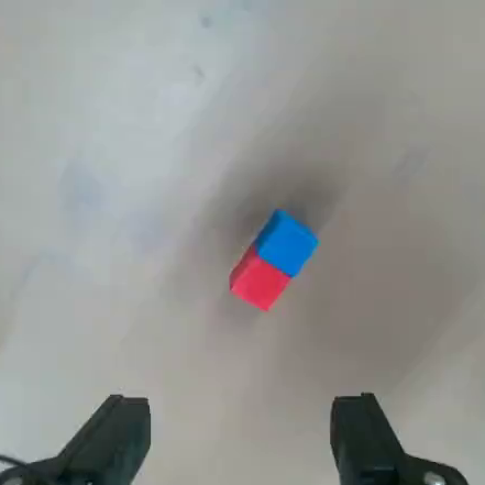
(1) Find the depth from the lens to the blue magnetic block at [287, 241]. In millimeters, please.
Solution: I'd estimate 324 mm.
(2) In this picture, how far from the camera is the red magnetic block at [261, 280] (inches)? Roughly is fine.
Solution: The camera is 13 in from the red magnetic block at [261, 280].
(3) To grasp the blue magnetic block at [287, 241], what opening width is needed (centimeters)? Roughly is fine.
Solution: Maybe 4 cm.
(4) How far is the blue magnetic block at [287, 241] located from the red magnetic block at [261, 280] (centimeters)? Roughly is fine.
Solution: approx 4 cm
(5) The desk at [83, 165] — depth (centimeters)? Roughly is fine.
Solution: Looks like 32 cm.
